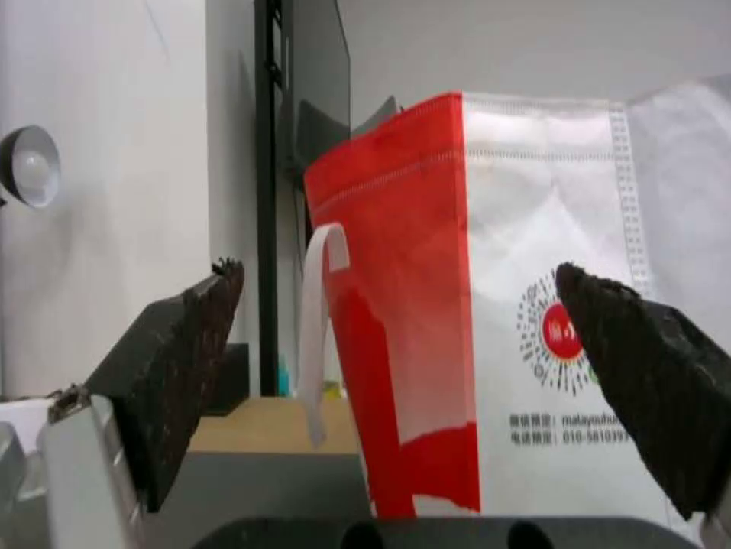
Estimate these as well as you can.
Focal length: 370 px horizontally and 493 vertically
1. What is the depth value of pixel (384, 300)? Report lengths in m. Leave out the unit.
0.221
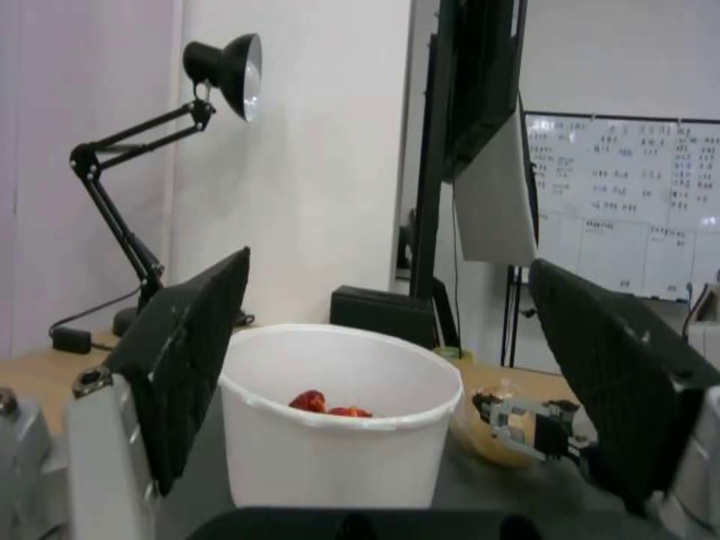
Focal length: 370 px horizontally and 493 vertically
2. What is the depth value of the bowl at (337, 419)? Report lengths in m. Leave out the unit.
0.235
